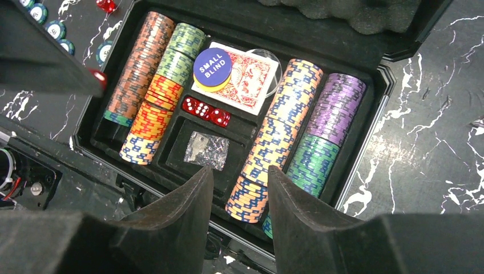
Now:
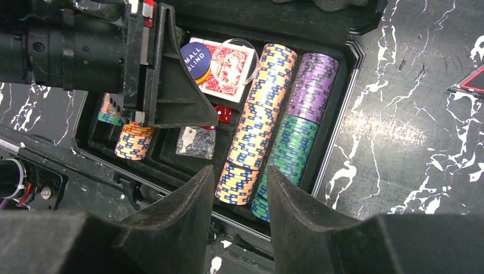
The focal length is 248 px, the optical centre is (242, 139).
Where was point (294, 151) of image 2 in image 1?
[314, 173]
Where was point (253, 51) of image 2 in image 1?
[277, 64]
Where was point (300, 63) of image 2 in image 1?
[326, 82]
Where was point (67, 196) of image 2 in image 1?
[59, 193]
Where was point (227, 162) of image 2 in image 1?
[241, 177]
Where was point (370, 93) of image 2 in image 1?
[392, 119]
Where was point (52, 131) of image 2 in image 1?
[49, 123]
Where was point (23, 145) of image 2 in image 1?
[14, 135]
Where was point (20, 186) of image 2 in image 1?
[8, 179]
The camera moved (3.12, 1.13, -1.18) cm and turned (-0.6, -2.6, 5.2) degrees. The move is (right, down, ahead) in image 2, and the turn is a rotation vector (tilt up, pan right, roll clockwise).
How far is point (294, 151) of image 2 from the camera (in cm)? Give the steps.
In image 1: (314, 173)
Lens distortion: small
Corrected for the turn = (314, 173) rotated by (0.6, 2.6, -5.2) degrees = (329, 164)
Parallax in x = 329 − 294 = 35 px
Pixels from centre = 329 − 242 = 87 px
Depth = (focal length × move right − pixels from centre × move ahead) ÷ parallax = (248 × 3.12 − 87 × (-1.18)) ÷ 35 = (773.76 − (-102.66)) ÷ 35 = 876.42 ÷ 35 = 25.0 cm
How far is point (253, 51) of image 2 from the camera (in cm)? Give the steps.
In image 1: (277, 64)
Lens distortion: small
Corrected for the turn = (277, 64) rotated by (0.6, 2.6, -5.2) degrees = (282, 57)
Parallax in x = 282 − 253 = 29 px
Pixels from centre = 282 − 242 = 40 px
Depth = (focal length × move right − pixels from centre × move ahead) ÷ parallax = (248 × 3.12 − 40 × (-1.18)) ÷ 29 = (773.76 − (-47.2)) ÷ 29 = 820.96 ÷ 29 = 28.3 cm
